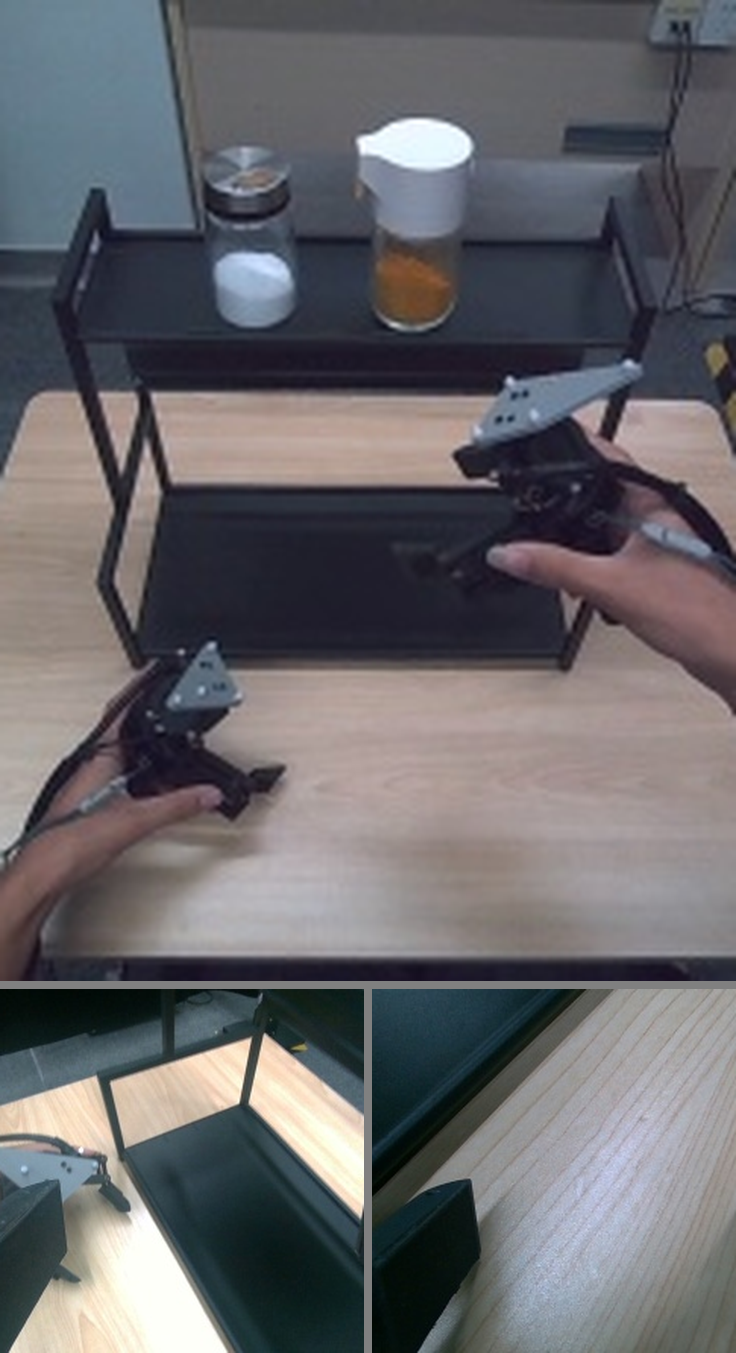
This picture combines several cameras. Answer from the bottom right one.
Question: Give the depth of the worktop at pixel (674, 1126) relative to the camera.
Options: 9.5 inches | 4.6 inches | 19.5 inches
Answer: 4.6 inches

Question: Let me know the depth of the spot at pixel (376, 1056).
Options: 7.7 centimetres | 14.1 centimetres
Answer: 14.1 centimetres

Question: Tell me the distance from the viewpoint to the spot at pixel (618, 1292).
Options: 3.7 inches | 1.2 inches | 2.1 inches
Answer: 3.7 inches

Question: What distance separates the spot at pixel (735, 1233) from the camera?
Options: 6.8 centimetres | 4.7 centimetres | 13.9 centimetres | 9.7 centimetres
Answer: 9.7 centimetres

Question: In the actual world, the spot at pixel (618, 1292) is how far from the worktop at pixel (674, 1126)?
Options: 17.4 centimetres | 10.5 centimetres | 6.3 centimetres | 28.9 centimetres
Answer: 6.3 centimetres

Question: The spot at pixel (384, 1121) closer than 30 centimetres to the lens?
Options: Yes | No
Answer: Yes

